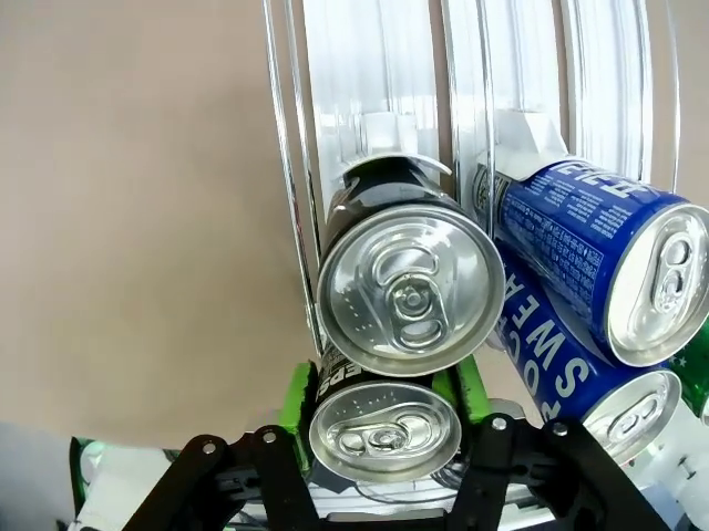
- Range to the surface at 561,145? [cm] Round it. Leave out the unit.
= 16
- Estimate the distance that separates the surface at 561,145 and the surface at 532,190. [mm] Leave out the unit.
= 41
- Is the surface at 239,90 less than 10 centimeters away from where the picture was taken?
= No
